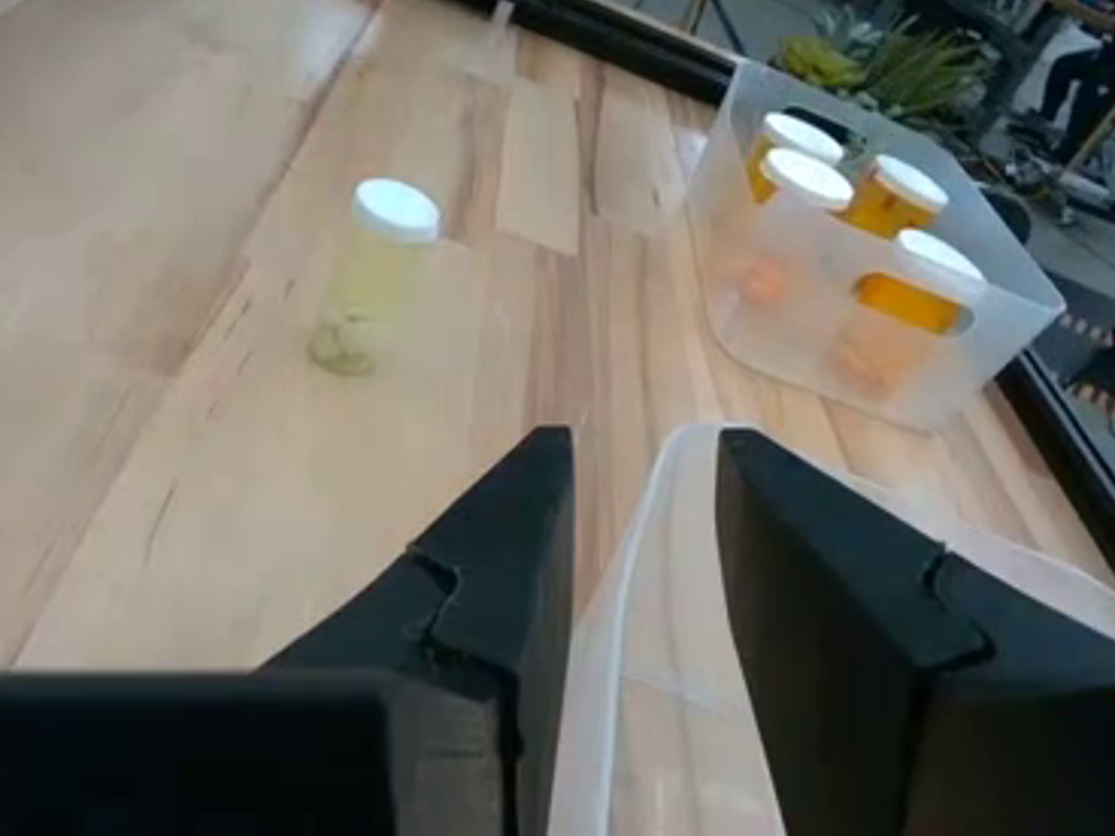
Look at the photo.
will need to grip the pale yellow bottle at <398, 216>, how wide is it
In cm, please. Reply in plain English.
Looks like 2.4 cm.
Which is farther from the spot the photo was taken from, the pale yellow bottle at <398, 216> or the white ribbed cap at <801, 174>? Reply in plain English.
The white ribbed cap sits farther back.
